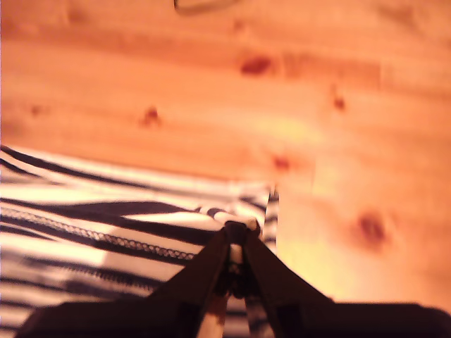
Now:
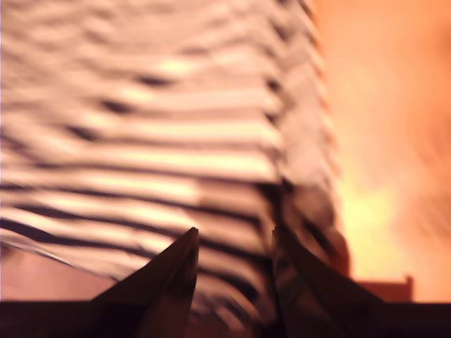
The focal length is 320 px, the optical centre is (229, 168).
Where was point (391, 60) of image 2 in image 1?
out of view
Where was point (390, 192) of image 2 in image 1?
out of view
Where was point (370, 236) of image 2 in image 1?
out of view
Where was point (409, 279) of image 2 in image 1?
out of view
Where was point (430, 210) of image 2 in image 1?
out of view
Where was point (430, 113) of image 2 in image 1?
out of view
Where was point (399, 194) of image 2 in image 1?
out of view
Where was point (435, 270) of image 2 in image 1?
out of view
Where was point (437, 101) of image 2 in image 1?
out of view
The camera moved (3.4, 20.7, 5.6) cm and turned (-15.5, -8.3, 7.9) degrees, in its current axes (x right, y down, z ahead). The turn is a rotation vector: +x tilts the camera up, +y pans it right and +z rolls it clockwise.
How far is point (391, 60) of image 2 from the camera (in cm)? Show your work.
In image 1: out of view, so can't triangulate
Estimated depth ≈ 22.1 cm
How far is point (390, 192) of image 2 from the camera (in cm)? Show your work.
In image 1: out of view, so can't triangulate
Estimated depth ≈ 21.4 cm
